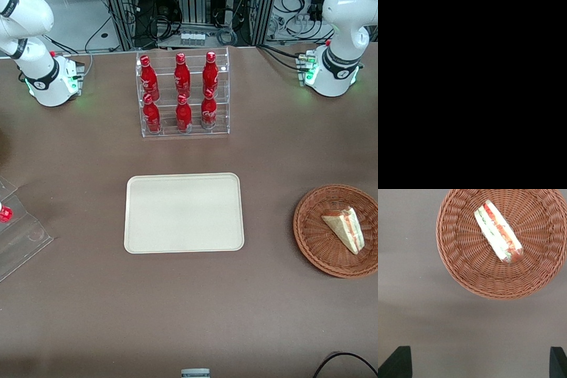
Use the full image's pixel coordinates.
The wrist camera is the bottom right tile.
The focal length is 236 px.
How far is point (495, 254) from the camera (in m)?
0.557
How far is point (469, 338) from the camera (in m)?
0.625
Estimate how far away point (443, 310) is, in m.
0.606
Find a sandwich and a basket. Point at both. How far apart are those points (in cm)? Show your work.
Sandwich: at (498, 231), depth ~ 46.6 cm
Basket: at (456, 256), depth ~ 54.6 cm
Offset across the image ~ 10.8 cm
Depth offset = 54.6 - 46.6 = 8.0 cm
Straight-line distance = sqrt(offset across the image**2 + depth offset**2) = sqrt(10.8**2 + 8.0**2) = 13.4 cm
